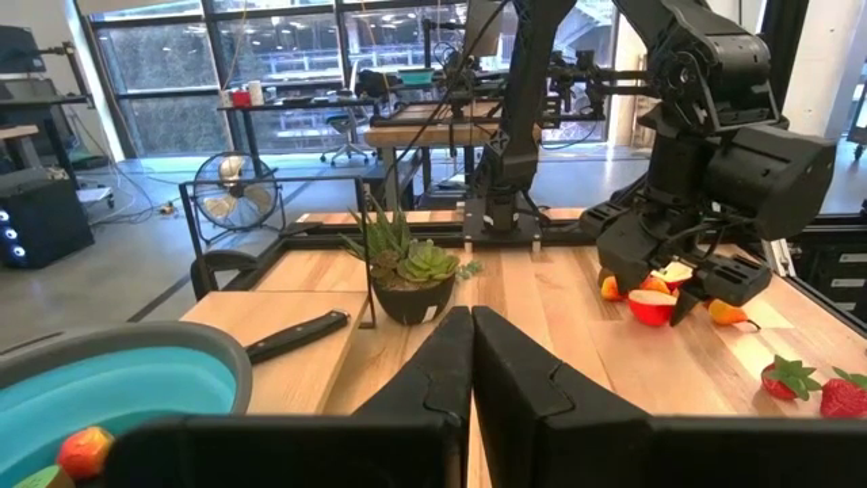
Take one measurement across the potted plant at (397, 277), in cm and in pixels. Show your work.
True size ≈ 8.7 cm
Opposite edges: (380, 303), (422, 243)
Size in pixels = √((422 - 380)² + (303 - 243)²) = 73 px
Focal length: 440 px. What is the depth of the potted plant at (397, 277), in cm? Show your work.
Distance = focal length · true size / size in pixels = 440 · 8.7 / 73 = 52.4 cm
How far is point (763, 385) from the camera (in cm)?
39.6
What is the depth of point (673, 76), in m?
0.36
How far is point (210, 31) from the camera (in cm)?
390.8
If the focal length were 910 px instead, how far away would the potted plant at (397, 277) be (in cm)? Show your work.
Distance = focal length · true size / size in pixels = 910 · 8.7 / 73 = 108.5 cm
